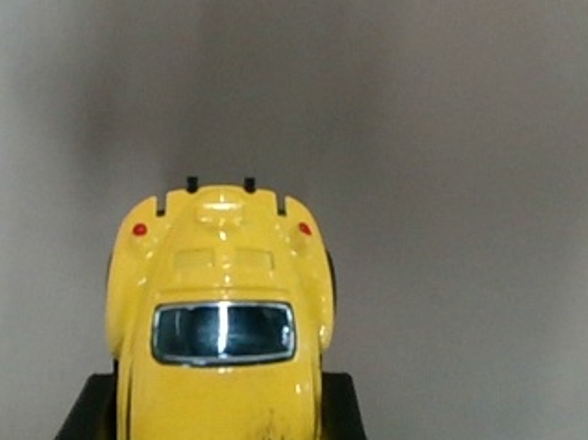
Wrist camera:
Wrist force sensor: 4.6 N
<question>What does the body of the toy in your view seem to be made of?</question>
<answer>Painted metal or plastic</answer>
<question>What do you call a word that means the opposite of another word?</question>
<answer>An antonym</answer>
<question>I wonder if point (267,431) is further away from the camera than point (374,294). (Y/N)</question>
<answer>N</answer>
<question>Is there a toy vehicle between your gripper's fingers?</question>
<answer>Yes, there is.</answer>
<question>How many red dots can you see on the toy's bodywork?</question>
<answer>Two</answer>
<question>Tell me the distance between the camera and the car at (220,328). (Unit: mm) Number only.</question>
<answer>131</answer>
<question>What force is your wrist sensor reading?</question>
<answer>4.6 N</answer>
